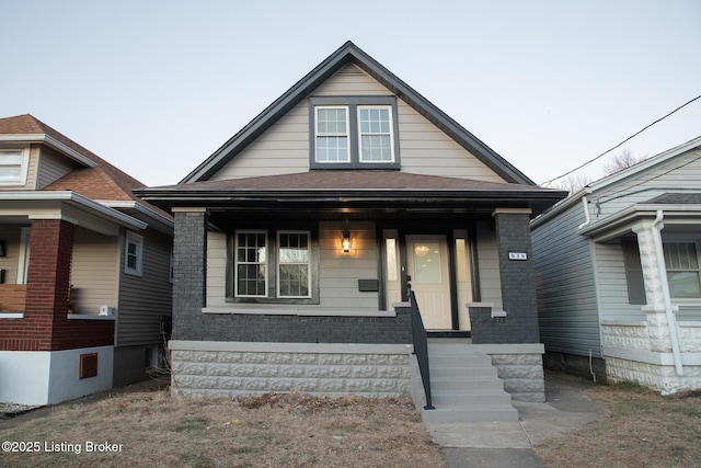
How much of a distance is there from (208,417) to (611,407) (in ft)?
19.6

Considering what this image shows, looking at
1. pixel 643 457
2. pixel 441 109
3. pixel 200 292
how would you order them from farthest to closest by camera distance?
pixel 441 109, pixel 200 292, pixel 643 457

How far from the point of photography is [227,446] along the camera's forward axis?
5.14 meters

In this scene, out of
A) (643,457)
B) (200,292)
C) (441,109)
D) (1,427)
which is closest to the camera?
(643,457)

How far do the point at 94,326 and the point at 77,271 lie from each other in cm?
166

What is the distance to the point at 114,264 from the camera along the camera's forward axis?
1069 centimetres

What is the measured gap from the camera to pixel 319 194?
8.24m

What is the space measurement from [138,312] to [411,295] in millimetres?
7532

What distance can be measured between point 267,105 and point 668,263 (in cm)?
927

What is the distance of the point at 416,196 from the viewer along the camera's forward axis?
8281 millimetres

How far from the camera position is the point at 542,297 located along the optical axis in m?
13.4

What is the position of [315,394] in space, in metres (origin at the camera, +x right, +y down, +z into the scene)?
(-0.57, 2.65, 7.93)

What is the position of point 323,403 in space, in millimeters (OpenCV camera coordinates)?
(-416, 2631, 7406)

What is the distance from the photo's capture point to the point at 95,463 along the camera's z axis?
4656mm

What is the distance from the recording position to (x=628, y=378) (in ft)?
29.8

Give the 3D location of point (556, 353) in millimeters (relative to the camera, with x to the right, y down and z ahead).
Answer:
(5369, 3105, 12430)

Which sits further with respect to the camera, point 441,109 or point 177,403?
point 441,109

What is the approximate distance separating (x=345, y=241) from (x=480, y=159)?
11.1 feet

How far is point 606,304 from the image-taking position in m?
10.1

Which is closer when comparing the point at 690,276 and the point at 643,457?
the point at 643,457

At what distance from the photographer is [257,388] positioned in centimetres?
800

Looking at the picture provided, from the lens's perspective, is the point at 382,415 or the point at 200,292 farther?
the point at 200,292

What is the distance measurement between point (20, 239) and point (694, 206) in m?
14.0
